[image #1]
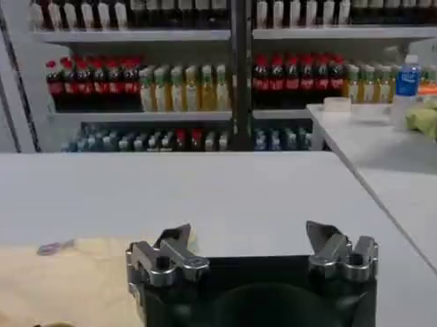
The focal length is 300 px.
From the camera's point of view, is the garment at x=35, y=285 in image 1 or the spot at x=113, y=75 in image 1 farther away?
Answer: the spot at x=113, y=75 in image 1
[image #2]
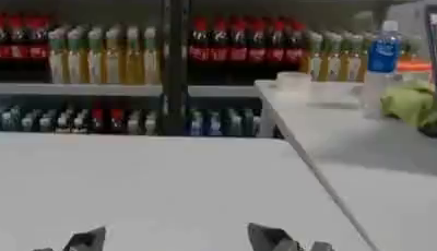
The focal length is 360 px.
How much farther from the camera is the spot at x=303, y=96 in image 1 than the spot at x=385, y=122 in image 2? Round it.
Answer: 21 inches
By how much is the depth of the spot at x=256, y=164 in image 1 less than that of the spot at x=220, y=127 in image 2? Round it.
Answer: 34 inches
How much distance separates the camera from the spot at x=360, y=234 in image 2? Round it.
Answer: 16 inches
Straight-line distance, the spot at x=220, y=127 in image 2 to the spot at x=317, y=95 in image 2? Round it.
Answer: 19 inches
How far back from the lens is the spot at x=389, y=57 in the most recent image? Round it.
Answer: 36 inches
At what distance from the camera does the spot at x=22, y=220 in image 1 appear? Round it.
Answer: 18 inches
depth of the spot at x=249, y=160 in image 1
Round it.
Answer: 25 inches
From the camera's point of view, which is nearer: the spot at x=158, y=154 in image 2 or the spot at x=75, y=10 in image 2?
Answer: the spot at x=158, y=154 in image 2
